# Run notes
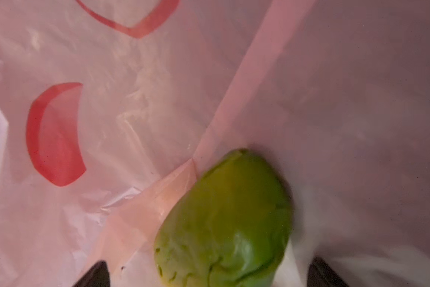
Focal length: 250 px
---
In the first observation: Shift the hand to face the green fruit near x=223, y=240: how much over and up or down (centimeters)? right 0.6 cm, up 2.3 cm
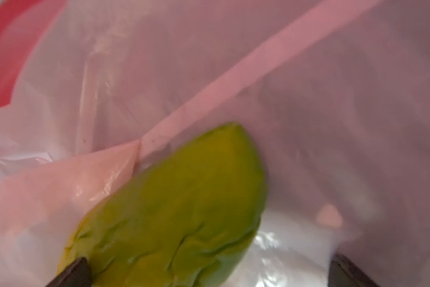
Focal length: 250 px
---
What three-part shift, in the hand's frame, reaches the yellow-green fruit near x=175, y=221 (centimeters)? left 1.0 cm, up 1.9 cm, forward 0.5 cm
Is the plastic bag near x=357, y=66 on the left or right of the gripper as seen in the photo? right
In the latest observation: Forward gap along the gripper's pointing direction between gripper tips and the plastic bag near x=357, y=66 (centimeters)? about 1.7 cm
